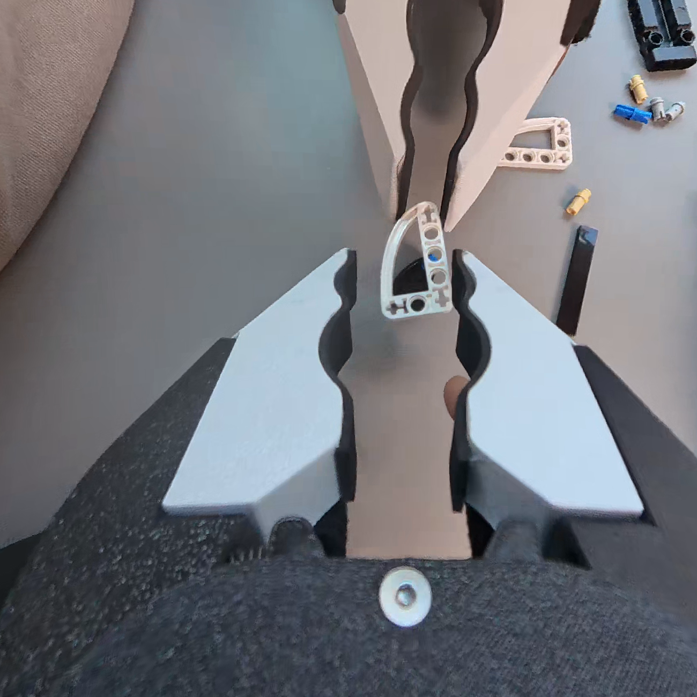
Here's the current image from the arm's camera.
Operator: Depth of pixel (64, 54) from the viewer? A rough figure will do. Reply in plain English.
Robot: Close to 6 inches.
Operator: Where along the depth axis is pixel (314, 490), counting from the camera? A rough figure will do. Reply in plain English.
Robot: Estimated at 3 inches.
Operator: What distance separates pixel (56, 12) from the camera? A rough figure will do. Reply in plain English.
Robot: I'd estimate 6 inches.
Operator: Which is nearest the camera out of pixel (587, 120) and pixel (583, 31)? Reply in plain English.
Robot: Pixel (583, 31) is nearer.
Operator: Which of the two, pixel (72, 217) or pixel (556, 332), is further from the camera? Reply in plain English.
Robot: My answer is pixel (72, 217).
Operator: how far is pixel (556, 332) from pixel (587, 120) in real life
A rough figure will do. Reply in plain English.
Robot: 6 inches
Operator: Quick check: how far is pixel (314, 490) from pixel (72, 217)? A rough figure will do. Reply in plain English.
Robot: Looks like 7 inches.
